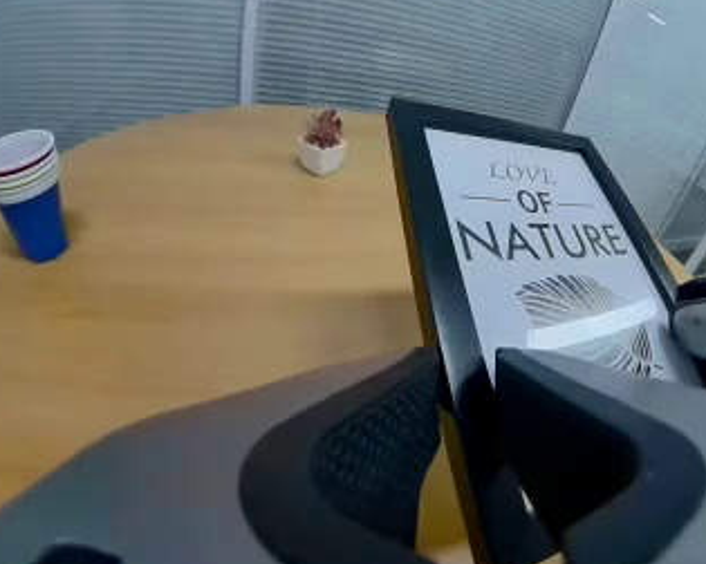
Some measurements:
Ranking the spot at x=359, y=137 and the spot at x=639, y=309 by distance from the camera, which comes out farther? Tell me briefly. The spot at x=359, y=137 is deeper.
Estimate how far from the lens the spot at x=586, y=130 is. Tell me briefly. Its depth is about 99.3 centimetres.
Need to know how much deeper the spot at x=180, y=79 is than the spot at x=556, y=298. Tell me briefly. It's 71.7 centimetres farther away.
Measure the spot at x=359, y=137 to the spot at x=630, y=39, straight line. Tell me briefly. 111.0 centimetres
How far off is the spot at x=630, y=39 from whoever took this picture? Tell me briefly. The spot at x=630, y=39 sits about 70.6 centimetres away.
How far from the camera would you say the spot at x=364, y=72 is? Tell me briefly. Roughly 85.7 centimetres from the viewpoint.
